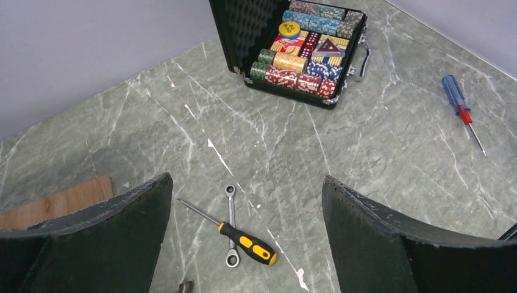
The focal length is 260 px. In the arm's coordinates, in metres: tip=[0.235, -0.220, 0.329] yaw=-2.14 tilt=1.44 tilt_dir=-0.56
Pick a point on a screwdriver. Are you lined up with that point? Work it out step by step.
Screwdriver: pixel (255, 247)
Going straight down, the gripper lands at: (265, 260)
Gap right in the picture ≈ -0.014 m
Gap up in the picture ≈ 0.018 m
Picture right, in the arm's axes = (cos(yaw), sin(yaw)) = (cos(-2.14), sin(-2.14)) = (-0.539, -0.842)
Picture up, in the arm's axes = (-sin(yaw), cos(yaw)) = (0.842, -0.539)
Move = gap right × picture right + gap up × picture up = -0.014 × (-0.539, -0.842) + 0.018 × (0.842, -0.539) = (0.023, 0.002) m
New position = tip + move = (0.235, -0.220) + (0.023, 0.002) = (0.258, -0.218) m
Length of the move = √(0.023² + 0.002²) = 0.023 m
Lined up (within 0.02 m)? 0.023 ≥ 0.02, so no
